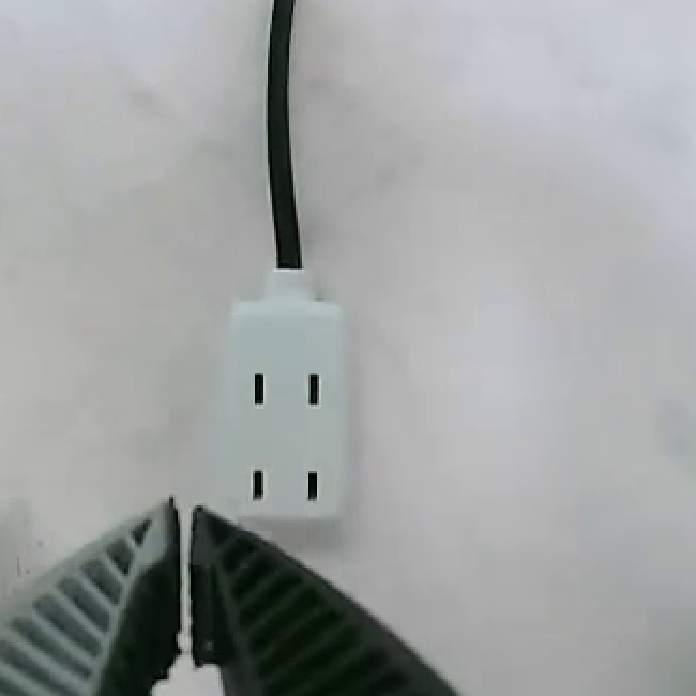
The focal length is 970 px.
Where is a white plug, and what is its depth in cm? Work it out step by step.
Position in the image: (283, 403)
Edge pixels: (277, 522), (296, 270)
Size in pixels = √((296 - 277)² + (522 - 270)²) = 253 px
Real size ≈ 5.8 cm
Distance from the camera = focal length · real size / size in pixels = 970 · 5.8 / 253 = 22.2 cm
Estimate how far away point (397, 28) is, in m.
0.19
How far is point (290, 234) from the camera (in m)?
0.20
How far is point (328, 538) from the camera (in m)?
0.23
